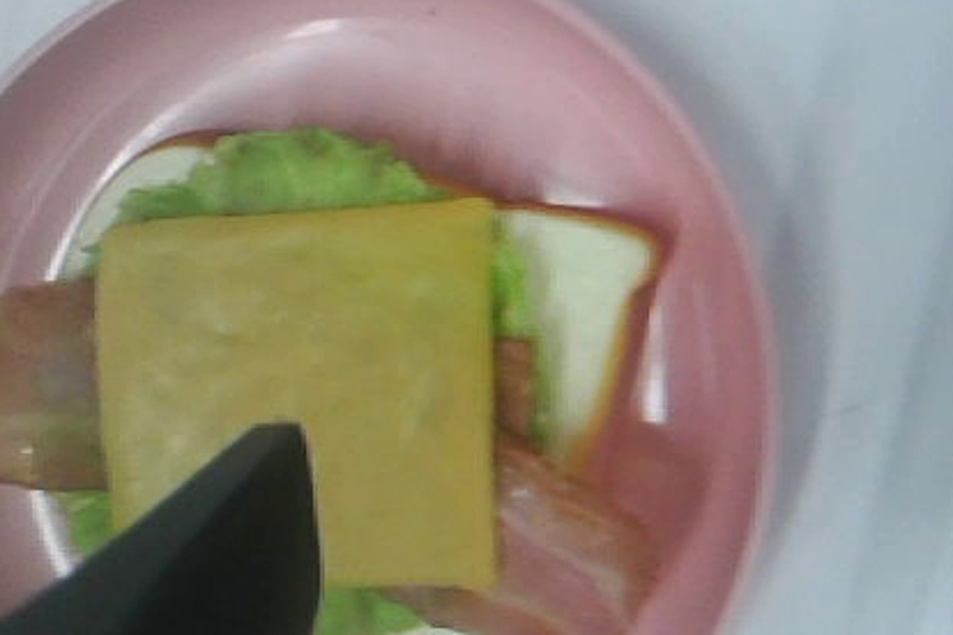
Which way, left or right in the image, would the bacon strip @ (576, 583) be shoved if the cheese @ (339, 323) were pushed straight into it?
right
Suppose the frame gets spun around a half turn. Would the cheese @ (339, 323) then be to the right or left of the bacon strip @ (576, 583)?
right
